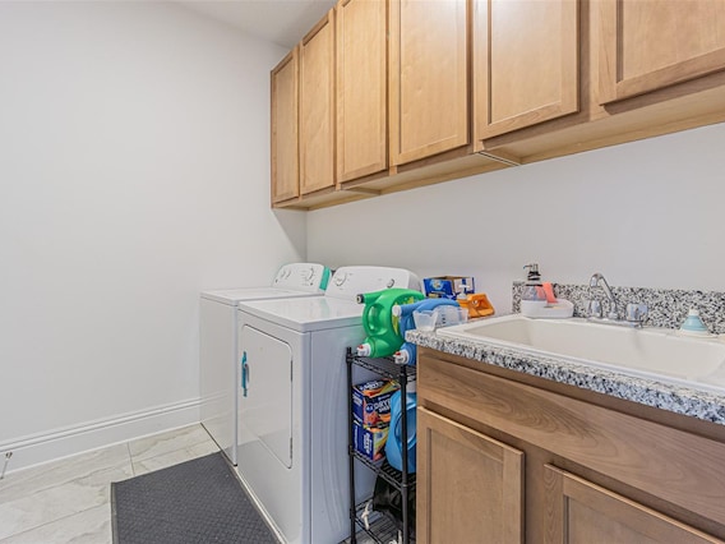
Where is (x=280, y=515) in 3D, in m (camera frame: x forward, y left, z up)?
(1.50, 0.33, -0.99)

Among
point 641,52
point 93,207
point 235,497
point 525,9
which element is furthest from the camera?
point 93,207

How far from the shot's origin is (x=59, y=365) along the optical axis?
6.98 feet

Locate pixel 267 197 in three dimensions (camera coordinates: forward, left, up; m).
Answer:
(2.81, 0.72, 0.57)

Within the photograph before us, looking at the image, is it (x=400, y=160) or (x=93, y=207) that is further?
(x=93, y=207)

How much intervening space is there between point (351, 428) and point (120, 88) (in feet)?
7.74

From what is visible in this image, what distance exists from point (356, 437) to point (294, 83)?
2177 mm

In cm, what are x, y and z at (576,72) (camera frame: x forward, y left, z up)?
(101, -62, 58)

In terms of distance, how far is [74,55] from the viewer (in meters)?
2.12

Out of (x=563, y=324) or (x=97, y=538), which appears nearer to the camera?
(x=563, y=324)

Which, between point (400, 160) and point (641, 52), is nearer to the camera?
point (641, 52)

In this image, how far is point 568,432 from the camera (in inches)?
28.9

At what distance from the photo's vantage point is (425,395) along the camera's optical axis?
3.53 feet

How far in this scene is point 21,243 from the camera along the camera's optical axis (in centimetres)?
201

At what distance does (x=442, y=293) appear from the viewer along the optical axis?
5.38 feet

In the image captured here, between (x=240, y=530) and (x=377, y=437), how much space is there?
0.73 metres

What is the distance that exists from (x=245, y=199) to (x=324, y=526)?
6.95 feet

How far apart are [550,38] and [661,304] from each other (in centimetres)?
89

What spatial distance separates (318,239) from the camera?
289 cm

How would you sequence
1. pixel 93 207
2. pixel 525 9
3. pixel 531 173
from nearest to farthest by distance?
pixel 525 9 < pixel 531 173 < pixel 93 207

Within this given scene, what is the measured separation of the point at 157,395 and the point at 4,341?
2.66 ft

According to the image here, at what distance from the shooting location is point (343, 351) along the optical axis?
1455 millimetres

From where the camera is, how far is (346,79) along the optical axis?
191 centimetres
